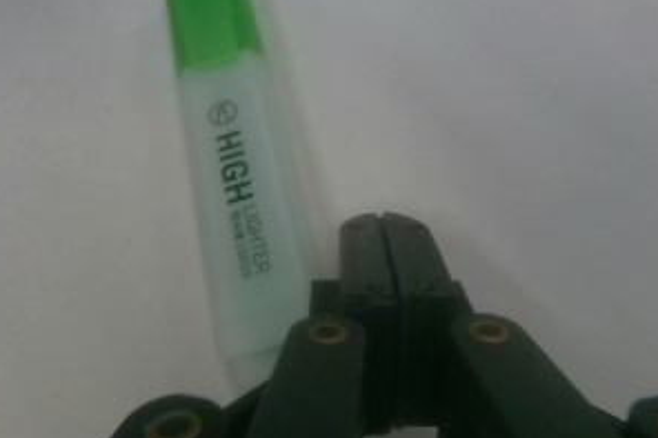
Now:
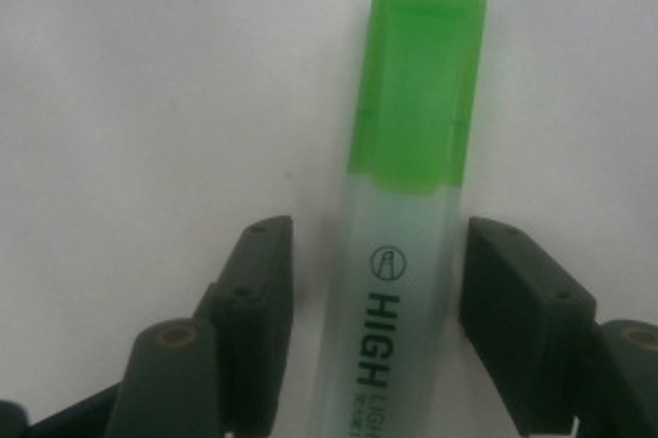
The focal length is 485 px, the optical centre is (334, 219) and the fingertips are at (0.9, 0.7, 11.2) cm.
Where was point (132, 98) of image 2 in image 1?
out of view
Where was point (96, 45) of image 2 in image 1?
out of view
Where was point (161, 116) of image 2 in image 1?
[18, 82]
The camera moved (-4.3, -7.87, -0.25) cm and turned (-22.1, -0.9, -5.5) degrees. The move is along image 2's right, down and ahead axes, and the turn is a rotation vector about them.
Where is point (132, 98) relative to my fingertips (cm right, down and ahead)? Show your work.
Match in image 1: out of view, so can't triangulate
Depth by eye: about 12.3 cm
Right of the camera = (x - centre x) * depth / focal length = (132 - 334) * 12.3 / 485 = -5.1 cm
Down from the camera = (y - centre y) * depth / focal length = (98 - 219) * 12.3 / 485 = -3.1 cm
Offset = (right, down, depth) - fingertips = (-5.1, -3.1, 12.3) - (0.9, 0.7, 11.2) = (-6.0, -3.8, 1.1) cm
Is that point where the fingertips would close? no
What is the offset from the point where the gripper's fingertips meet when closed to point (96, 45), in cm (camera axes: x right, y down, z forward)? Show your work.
Match in image 1: out of view, so can't triangulate
Depth by eye: about 12.3 cm
Right of the camera = (x - centre x) * depth / focal length = (96 - 334) * 12.3 / 485 = -6.0 cm
Down from the camera = (y - centre y) * depth / focal length = (45 - 219) * 12.3 / 485 = -4.4 cm
Offset = (right, down, depth) - fingertips = (-6.0, -4.4, 12.3) - (0.9, 0.7, 11.2) = (-6.9, -5.1, 1.1) cm
Is that point where the fingertips would close? no
